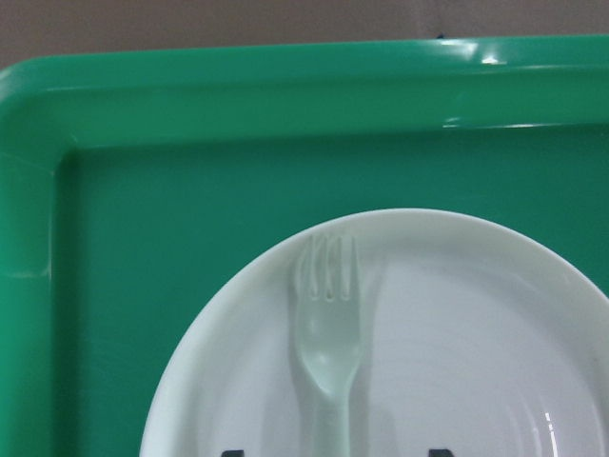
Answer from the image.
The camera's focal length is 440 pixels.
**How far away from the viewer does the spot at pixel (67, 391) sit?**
16.3 centimeters

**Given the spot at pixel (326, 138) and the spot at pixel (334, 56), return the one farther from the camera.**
the spot at pixel (326, 138)

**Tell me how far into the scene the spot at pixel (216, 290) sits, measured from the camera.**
17.1 centimeters

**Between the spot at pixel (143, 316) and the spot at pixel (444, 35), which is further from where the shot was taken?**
the spot at pixel (444, 35)

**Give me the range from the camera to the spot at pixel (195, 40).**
19.0 centimeters

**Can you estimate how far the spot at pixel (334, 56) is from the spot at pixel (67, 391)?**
15.4 centimeters

